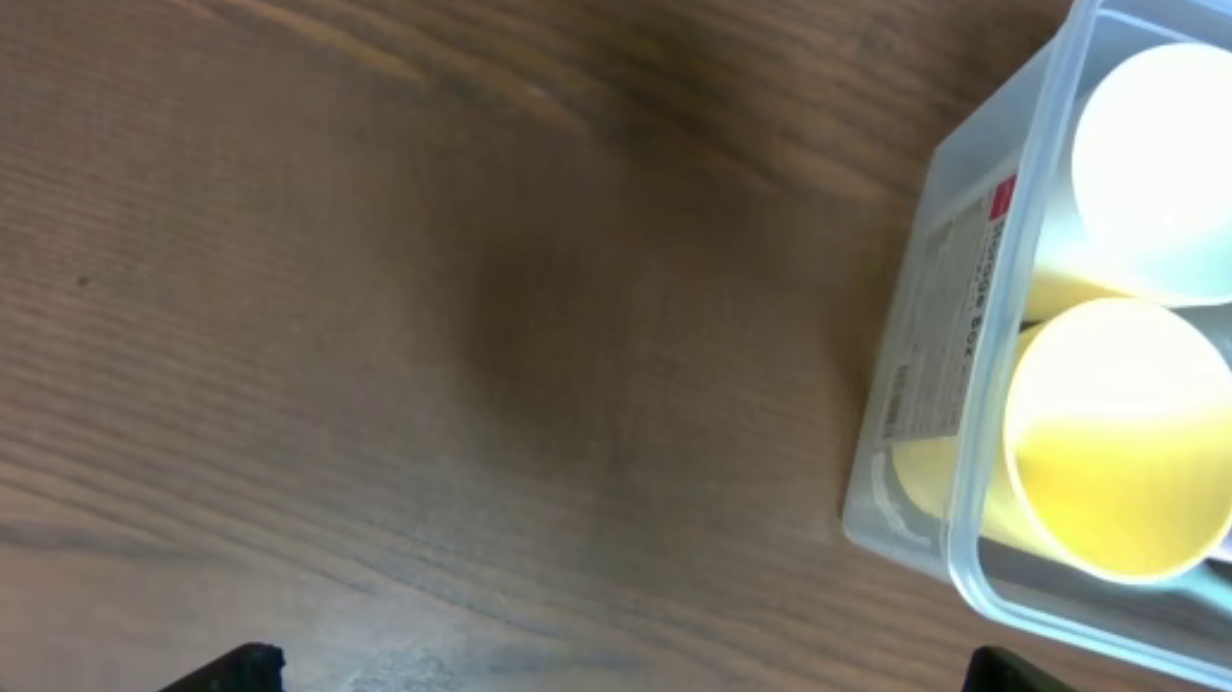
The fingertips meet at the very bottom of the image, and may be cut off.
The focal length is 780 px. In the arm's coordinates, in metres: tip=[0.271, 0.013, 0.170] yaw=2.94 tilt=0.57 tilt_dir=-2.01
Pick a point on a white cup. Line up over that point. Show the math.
White cup: at (1175, 223)
Spot straight below the gripper: (534, 555)
Gap right in the picture: about 0.178 m
Gap up in the picture: about 0.101 m
Picture right, in the arm's axes = (cos(yaw), sin(yaw)) = (cos(2.94), sin(2.94)) = (-0.980, 0.200)
Picture up, in the arm's axes = (-sin(yaw), cos(yaw)) = (-0.200, -0.980)
Move = gap right * picture right + gap up * picture up = 0.178 * (-0.980, 0.200) + 0.101 * (-0.200, -0.980) = (-0.195, -0.063) m
Goal = tip + move = (0.271, 0.013) + (-0.195, -0.063) = (0.076, -0.050) m
Distance to move = sqrt((-0.195)^2 + (-0.063)^2) = 0.205 m
Lined up before moving (within 0.02 m)? 0.205 >= 0.02, so no
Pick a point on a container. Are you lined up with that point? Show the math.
Container: at (1214, 626)
Spot straight below the gripper: (534, 555)
Gap right in the picture: about 0.271 m
Gap up in the picture: about -0.030 m
Picture right, in the arm's axes = (cos(yaw), sin(yaw)) = (cos(2.94), sin(2.94)) = (-0.980, 0.200)
Picture up, in the arm's axes = (-sin(yaw), cos(yaw)) = (-0.200, -0.980)
Move = gap right * picture right + gap up * picture up = 0.271 * (-0.980, 0.200) + (-0.030) * (-0.200, -0.980) = (-0.260, 0.084) m
Goal = tip + move = (0.271, 0.013) + (-0.260, 0.084) = (0.011, 0.097) m
Distance to move = sqrt((-0.260)^2 + 0.084^2) = 0.273 m
Lined up (within 0.02 m)? 0.273 >= 0.02, so no
